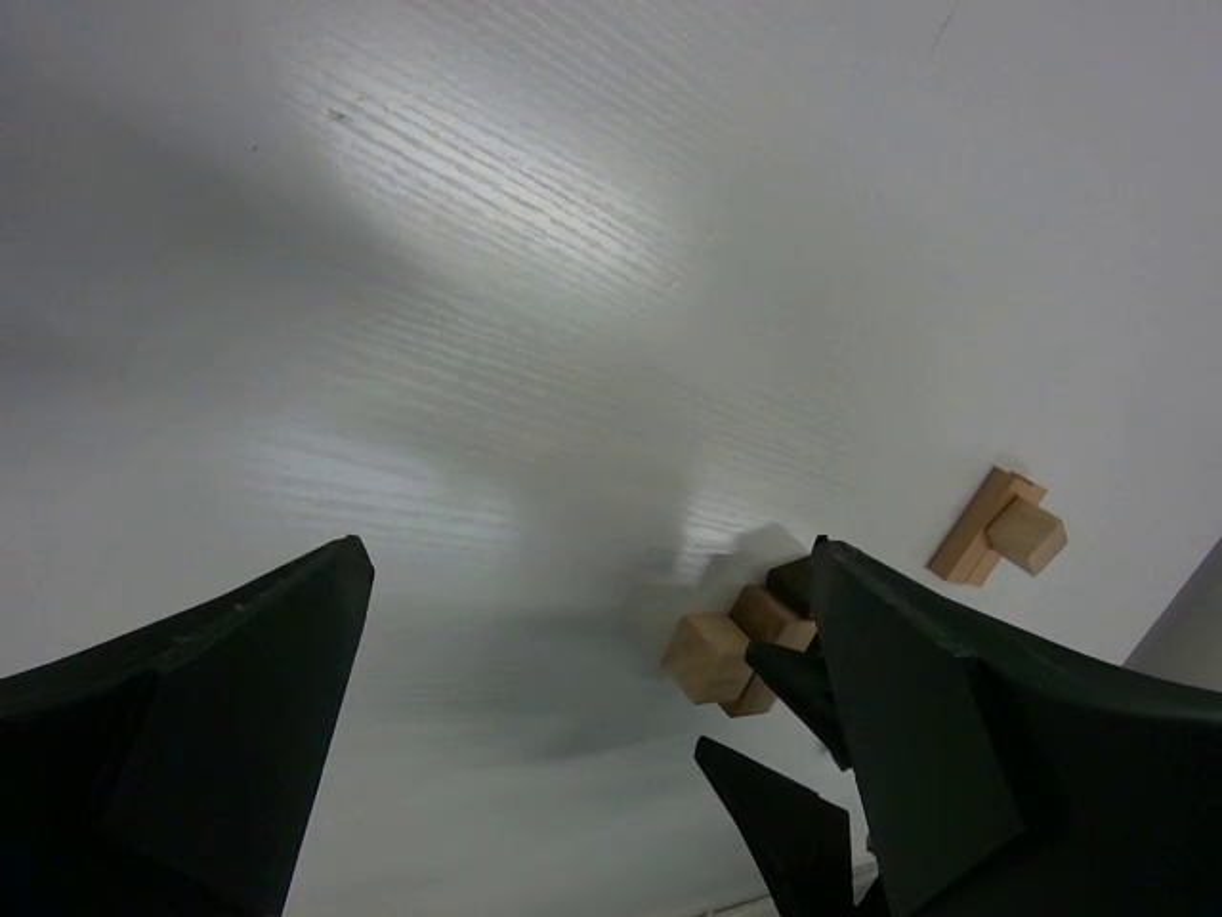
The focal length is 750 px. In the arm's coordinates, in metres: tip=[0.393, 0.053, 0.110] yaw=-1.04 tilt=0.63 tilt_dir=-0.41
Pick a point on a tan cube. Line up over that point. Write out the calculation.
Tan cube: at (707, 654)
Where the gripper would land: (421, 377)
Error right in the picture ≈ 0.108 m
Error up in the picture ≈ -0.157 m
Picture right, in the arm's axes = (cos(yaw), sin(yaw)) = (cos(-1.04), sin(-1.04)) = (0.506, -0.862)
Picture up, in the arm's axes = (-sin(yaw), cos(yaw)) = (0.862, 0.506)
Move = error right · picture right + error up · picture up = 0.108 · (0.506, -0.862) + (-0.157) · (0.862, 0.506) = (-0.081, -0.173) m
Goal = tip + move = (0.393, 0.053) + (-0.081, -0.173) = (0.312, -0.120) m
Distance to move = √((-0.081)² + (-0.173)²) = 0.191 m
Already lined up (within 0.02 m)? 0.191 ≥ 0.02, so no
